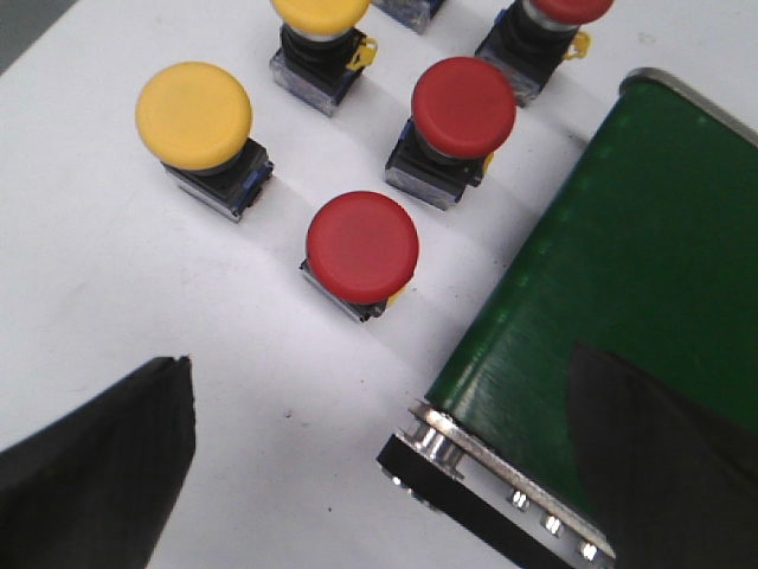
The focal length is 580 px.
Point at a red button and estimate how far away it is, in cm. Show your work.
Location: (361, 245)
Opposite edges: (323, 207), (402, 286)
Size in the image = sqrt((402 - 323)**2 + (286 - 207)**2) = 112 px
Actual size ~ 3.8 cm
Depth = focal length * actual size / size in the image = 580 * 3.8 / 112 = 19.7 cm
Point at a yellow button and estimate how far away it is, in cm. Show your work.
Location: (193, 107)
Opposite edges: (136, 116), (251, 116)
Size in the image = 251 - 136 = 115 px
Actual size ~ 3.8 cm
Depth = focal length * actual size / size in the image = 580 * 3.8 / 115 = 19.2 cm
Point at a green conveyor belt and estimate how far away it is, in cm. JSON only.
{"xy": [637, 266], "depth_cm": 20.9}
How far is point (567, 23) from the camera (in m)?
0.225
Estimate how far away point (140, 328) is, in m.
0.252
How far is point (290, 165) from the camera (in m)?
0.274
